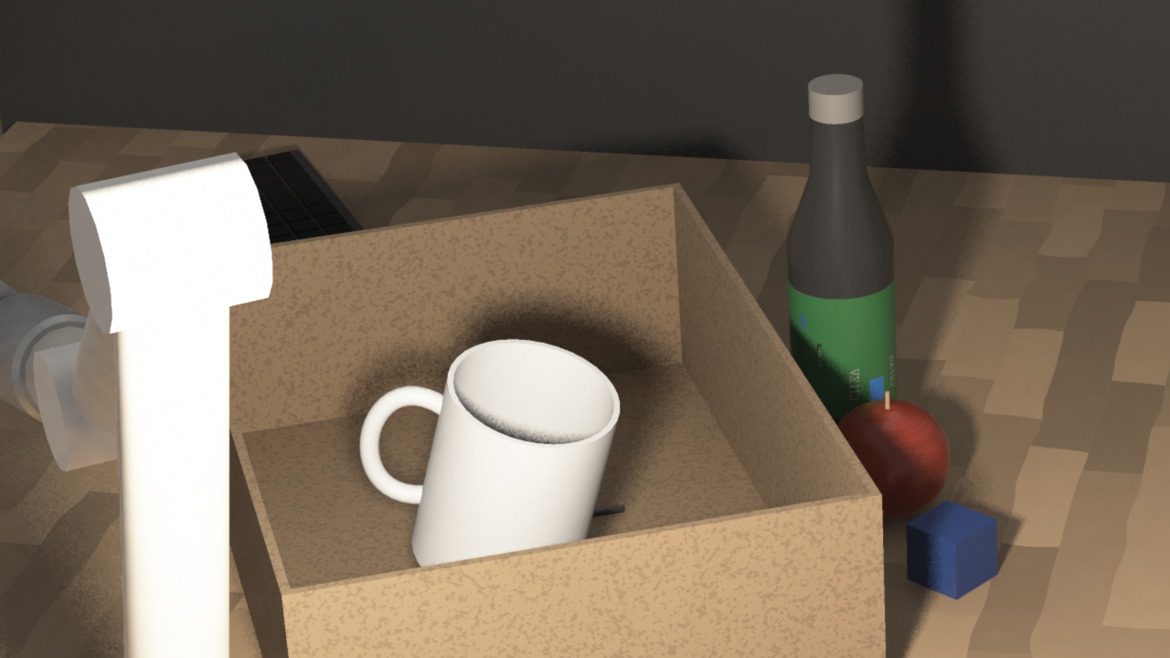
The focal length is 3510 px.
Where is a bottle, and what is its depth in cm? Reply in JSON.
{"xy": [841, 260], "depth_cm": 193.3}
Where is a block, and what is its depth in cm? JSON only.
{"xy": [951, 549], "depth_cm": 185.9}
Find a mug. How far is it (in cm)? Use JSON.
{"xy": [494, 470], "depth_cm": 173.6}
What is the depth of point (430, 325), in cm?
208.2
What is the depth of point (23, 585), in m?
1.94
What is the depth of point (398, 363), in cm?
208.8
